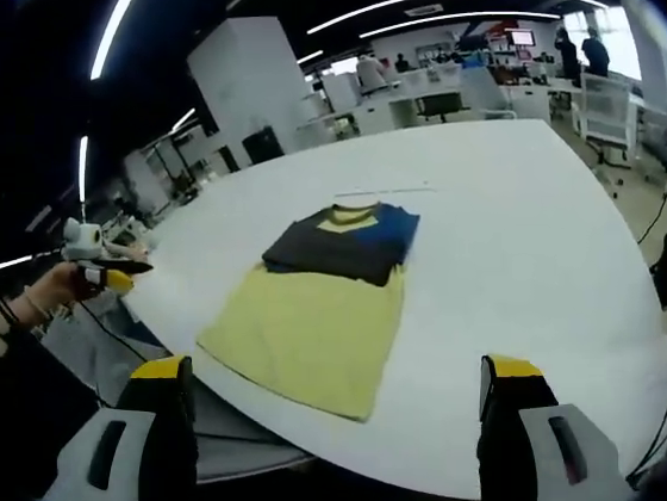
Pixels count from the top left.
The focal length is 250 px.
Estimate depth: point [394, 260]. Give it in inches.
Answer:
Roughly 15.9 in from the viewpoint.
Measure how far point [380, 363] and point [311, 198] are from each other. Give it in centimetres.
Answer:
That's roughly 57.9 cm.
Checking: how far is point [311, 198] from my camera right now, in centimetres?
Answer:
Its depth is about 76.7 cm.
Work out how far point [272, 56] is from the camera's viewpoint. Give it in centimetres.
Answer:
Looks like 262.4 cm.
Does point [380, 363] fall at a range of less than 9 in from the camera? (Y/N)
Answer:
N
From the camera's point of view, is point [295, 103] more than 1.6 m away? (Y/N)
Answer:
Y
